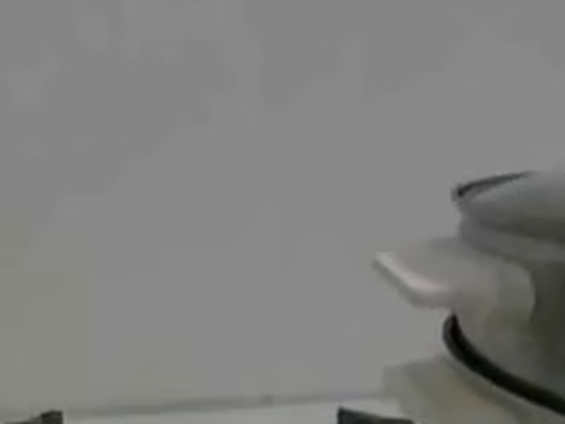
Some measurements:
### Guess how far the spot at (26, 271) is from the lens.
about 60.3cm

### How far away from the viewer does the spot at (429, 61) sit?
about 63.8cm

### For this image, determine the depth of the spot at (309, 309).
about 64.9cm

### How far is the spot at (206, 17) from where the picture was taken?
about 60.3cm

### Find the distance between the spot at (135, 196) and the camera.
about 61.1cm

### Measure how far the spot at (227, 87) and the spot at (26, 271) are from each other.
about 24.6cm

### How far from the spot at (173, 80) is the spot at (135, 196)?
about 10.6cm

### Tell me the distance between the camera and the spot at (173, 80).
about 60.4cm

